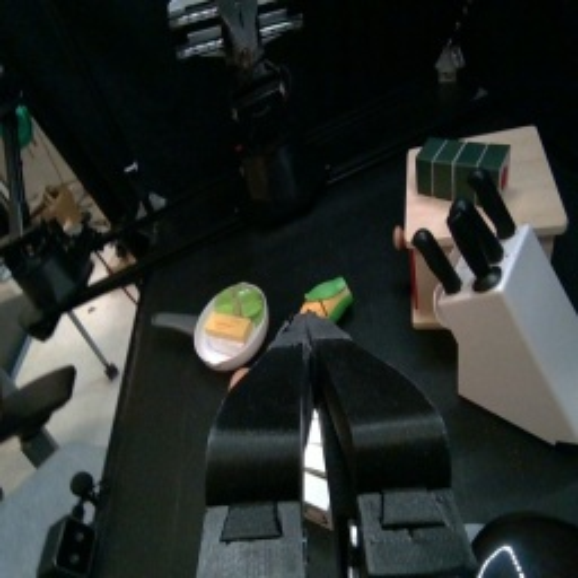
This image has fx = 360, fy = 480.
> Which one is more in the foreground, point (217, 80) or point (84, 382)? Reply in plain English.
Point (217, 80) is in front.
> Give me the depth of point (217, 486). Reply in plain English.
Roughly 71 mm.
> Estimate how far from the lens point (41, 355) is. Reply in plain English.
Around 2153 mm.
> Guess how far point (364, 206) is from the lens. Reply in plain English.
Somewhere near 678 mm.
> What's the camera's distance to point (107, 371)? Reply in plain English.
It's about 1826 mm away.
